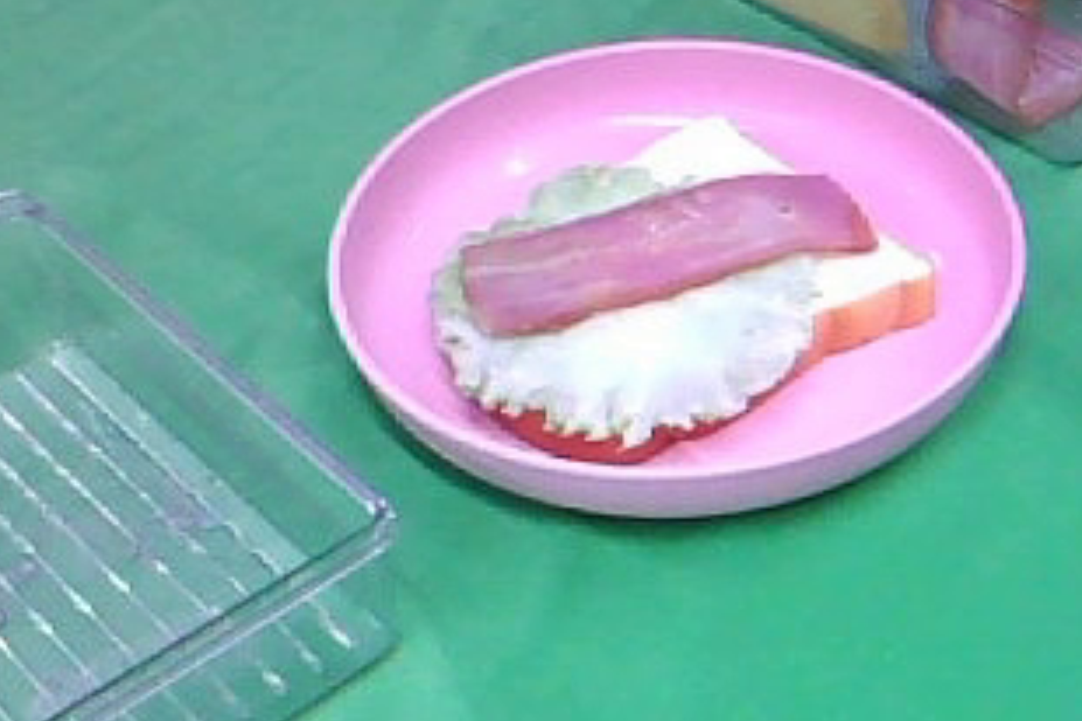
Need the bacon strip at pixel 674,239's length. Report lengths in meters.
0.123 meters
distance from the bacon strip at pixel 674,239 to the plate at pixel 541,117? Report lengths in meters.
0.096 meters
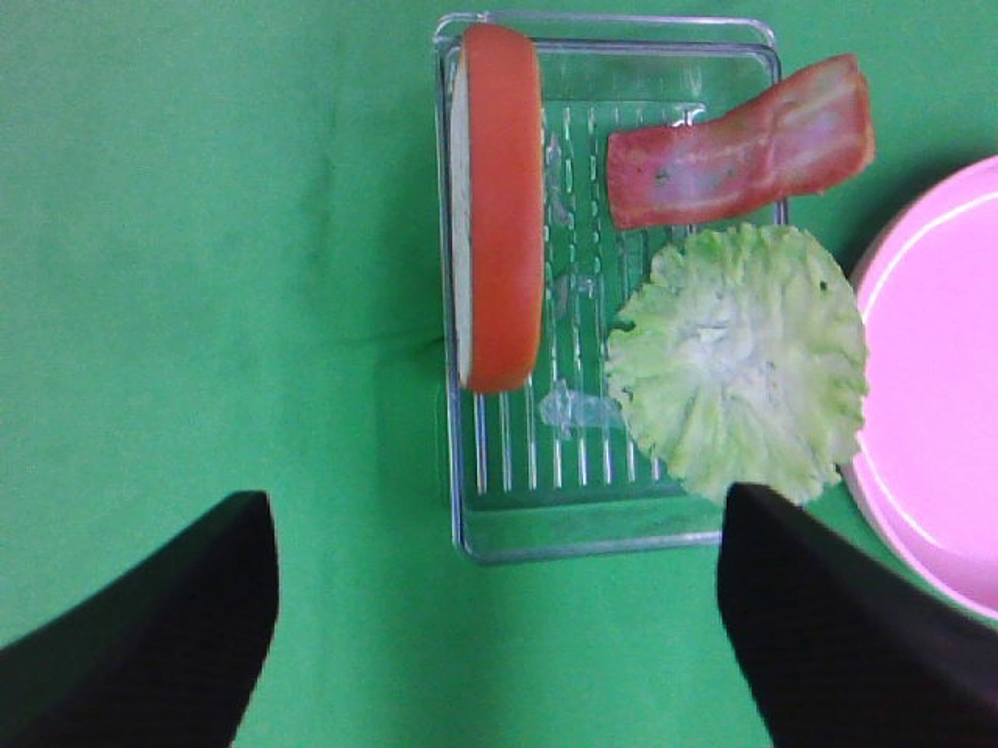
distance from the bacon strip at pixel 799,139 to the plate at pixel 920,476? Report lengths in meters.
0.169 meters
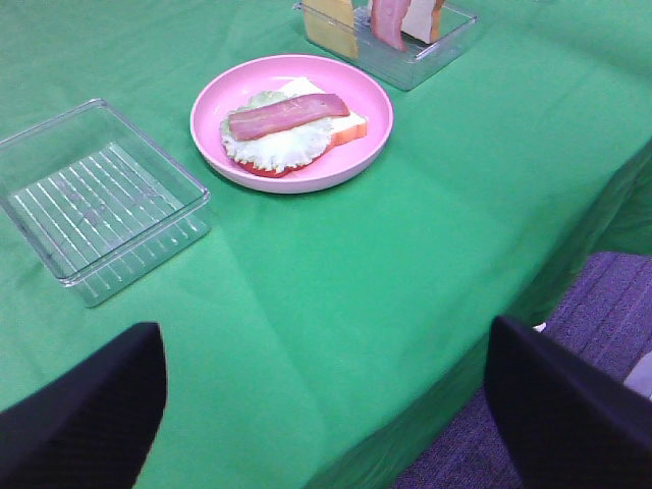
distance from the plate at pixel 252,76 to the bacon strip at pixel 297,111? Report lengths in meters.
0.098 meters
